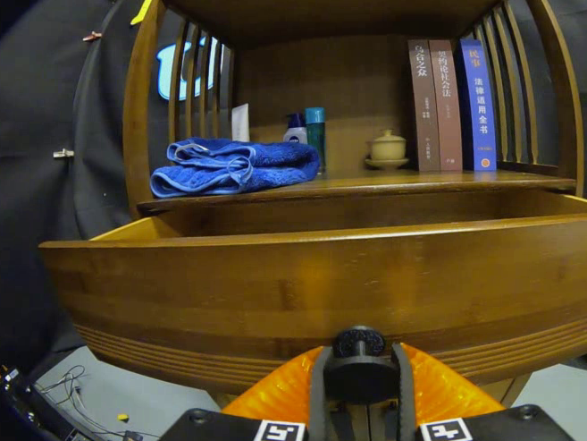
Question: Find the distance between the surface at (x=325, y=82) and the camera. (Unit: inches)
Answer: Depth: 22 in.

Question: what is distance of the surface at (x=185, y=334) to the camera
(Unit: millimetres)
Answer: Estimated at 163 mm.

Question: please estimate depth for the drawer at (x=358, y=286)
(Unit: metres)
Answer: I'd say 0.14 m.

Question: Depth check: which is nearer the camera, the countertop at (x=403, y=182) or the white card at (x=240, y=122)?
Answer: Should be the countertop.

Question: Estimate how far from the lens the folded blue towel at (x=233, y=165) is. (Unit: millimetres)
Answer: 316 mm from the camera.

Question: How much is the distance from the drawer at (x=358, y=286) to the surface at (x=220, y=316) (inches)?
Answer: I get 3 in.

